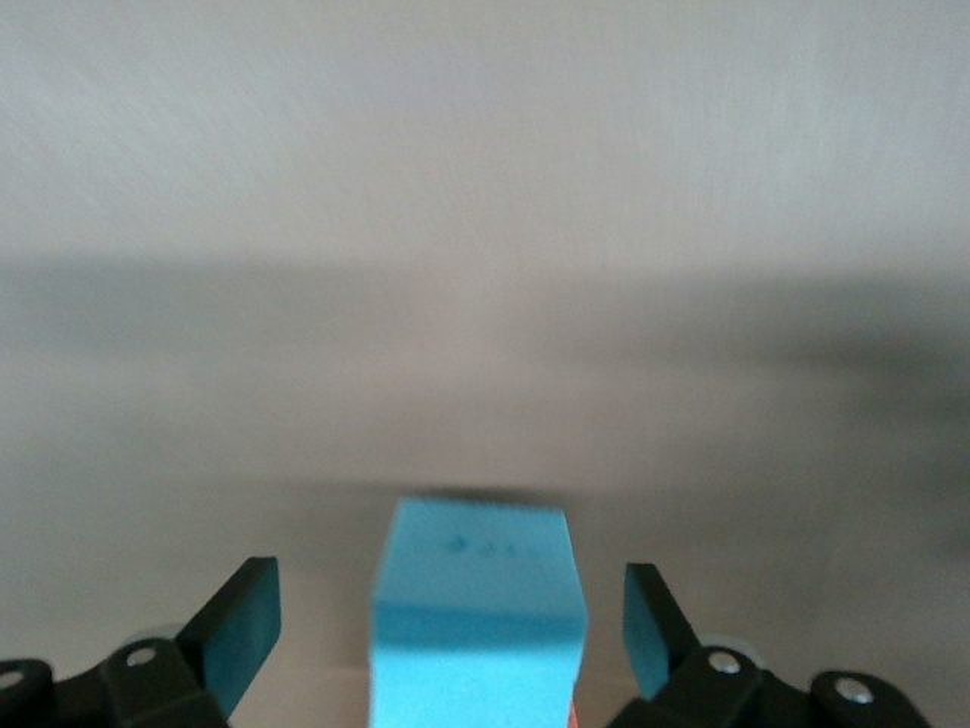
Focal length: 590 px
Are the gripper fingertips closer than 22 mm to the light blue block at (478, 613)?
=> yes
